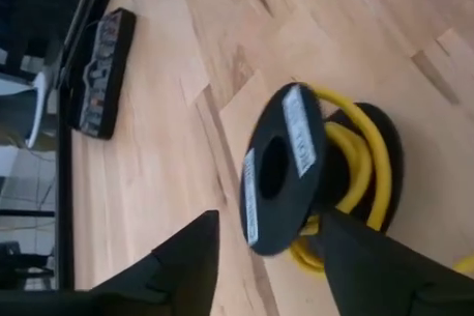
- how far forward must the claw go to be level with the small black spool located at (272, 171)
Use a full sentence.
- Along where the gripper points, the separation between its tips and the small black spool located at (272, 171) is 2.9 cm.
